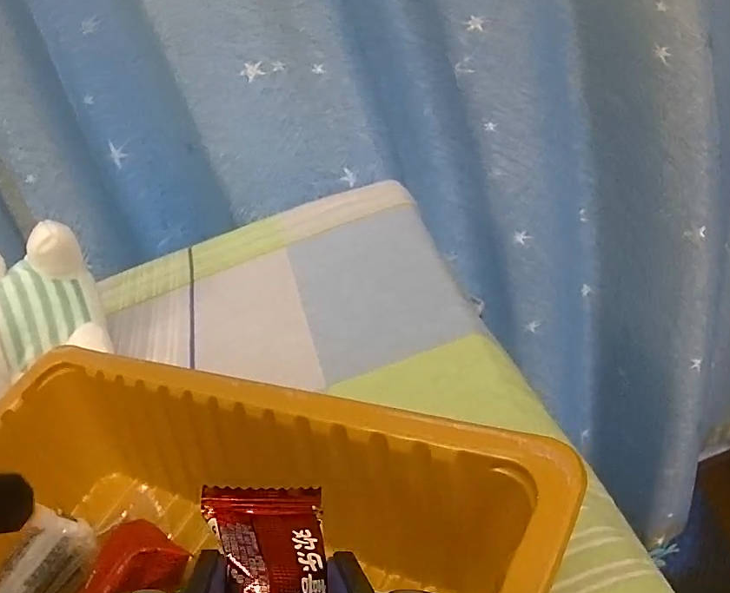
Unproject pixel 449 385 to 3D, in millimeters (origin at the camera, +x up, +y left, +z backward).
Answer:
(-43, -42, -317)

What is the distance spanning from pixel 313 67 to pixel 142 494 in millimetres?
370

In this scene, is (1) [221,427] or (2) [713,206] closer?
(1) [221,427]

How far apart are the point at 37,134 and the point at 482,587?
0.516 meters

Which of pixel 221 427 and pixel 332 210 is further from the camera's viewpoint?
pixel 332 210

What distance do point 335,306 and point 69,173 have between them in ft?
1.035

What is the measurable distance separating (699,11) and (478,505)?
0.529 meters

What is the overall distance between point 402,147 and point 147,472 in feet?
1.427

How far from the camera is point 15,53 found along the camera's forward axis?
18.97 inches

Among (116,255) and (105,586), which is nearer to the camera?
(105,586)

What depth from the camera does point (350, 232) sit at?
47.4 centimetres

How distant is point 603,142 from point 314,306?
1.392 ft

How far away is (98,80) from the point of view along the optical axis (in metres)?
0.552

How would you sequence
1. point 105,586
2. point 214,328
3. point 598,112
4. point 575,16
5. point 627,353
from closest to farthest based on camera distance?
point 105,586 → point 214,328 → point 575,16 → point 598,112 → point 627,353

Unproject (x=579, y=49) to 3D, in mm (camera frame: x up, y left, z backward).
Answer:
(258, -223, -613)

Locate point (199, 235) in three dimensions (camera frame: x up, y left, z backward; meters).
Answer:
(0.063, 0.161, -0.629)

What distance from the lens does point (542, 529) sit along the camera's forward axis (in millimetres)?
164

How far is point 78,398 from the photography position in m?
0.307

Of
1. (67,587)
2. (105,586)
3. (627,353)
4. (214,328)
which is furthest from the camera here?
(627,353)

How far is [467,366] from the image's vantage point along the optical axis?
326 millimetres

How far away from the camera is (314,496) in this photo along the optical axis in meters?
0.145

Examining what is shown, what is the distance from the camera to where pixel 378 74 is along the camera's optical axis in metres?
0.572

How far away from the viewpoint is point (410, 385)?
1.063ft
